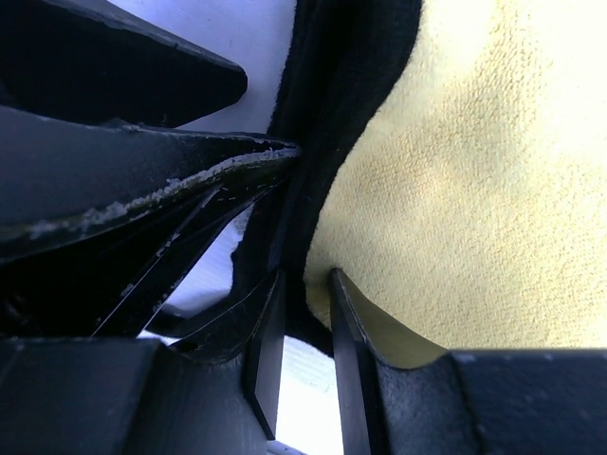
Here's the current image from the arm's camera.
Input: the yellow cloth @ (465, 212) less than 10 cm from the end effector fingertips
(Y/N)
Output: Y.
